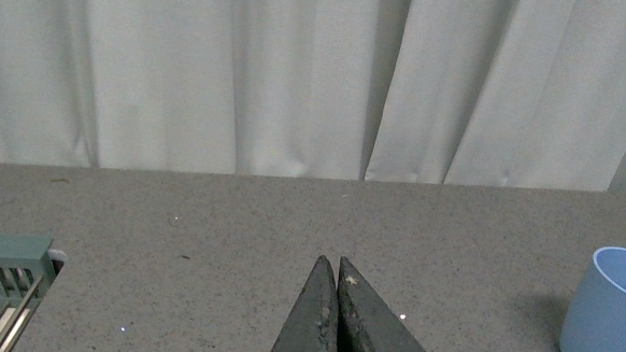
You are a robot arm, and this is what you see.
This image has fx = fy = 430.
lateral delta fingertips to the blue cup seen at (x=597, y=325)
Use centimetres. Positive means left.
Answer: -25.6
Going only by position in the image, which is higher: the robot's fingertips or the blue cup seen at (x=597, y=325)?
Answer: the robot's fingertips
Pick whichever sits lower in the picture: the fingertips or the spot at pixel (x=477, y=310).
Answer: the spot at pixel (x=477, y=310)
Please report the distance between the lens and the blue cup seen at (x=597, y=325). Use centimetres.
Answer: 36.5
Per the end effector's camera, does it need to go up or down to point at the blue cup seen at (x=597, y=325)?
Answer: down
